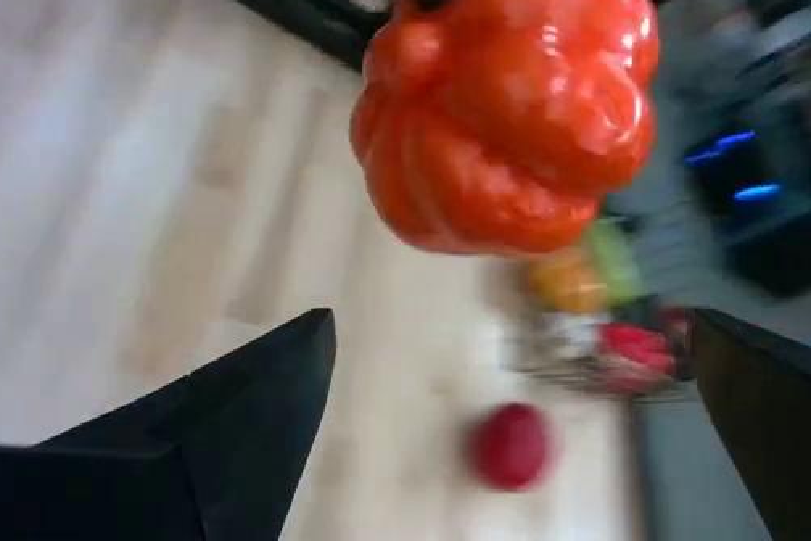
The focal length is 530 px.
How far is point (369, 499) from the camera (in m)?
0.358
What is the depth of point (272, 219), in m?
0.393
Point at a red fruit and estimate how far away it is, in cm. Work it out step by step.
Location: (512, 433)
Opposite edges: (510, 403), (510, 490)
Apparent size = 490 - 403 = 87 px
True size ≈ 6.4 cm
Distance = focal length × true size / apparent size = 530 × 6.4 / 87 = 39.0 cm
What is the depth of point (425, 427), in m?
0.410
